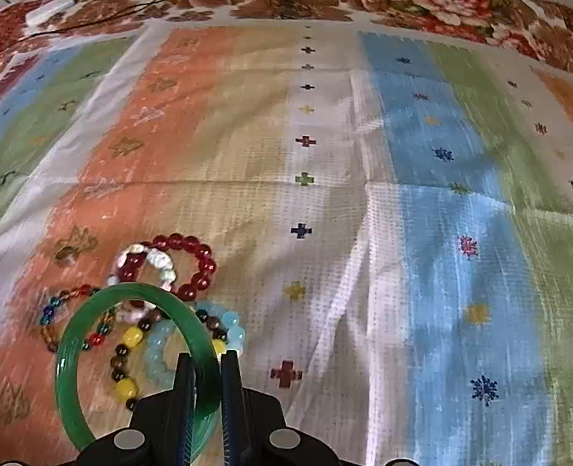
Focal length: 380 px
Question: what depth is pixel (529,381) at
[A] 590 millimetres
[B] 223 millimetres
[C] 362 millimetres
Answer: B

Question: Work out whether pixel (370,190) or pixel (207,309) is the more distant one.
[A] pixel (370,190)
[B] pixel (207,309)
Answer: A

Question: Depth-wise, which is further back, pixel (494,373) or pixel (161,107)?
[A] pixel (161,107)
[B] pixel (494,373)
Answer: A

Question: Range to pixel (240,338)?
[A] 434 millimetres
[B] 79 millimetres
[C] 139 millimetres
[D] 246 millimetres
Answer: D

Question: i need the depth for pixel (235,274)
[A] 76 millimetres
[B] 117 millimetres
[C] 279 millimetres
[D] 181 millimetres
Answer: C

Question: What is the true 3D distance from pixel (240,338) to pixel (161,107)?
[A] 317 millimetres
[B] 446 millimetres
Answer: A

Question: Between pixel (529,381) and pixel (370,190), how far is it?
[A] 379 millimetres
[B] 204 millimetres
Answer: B

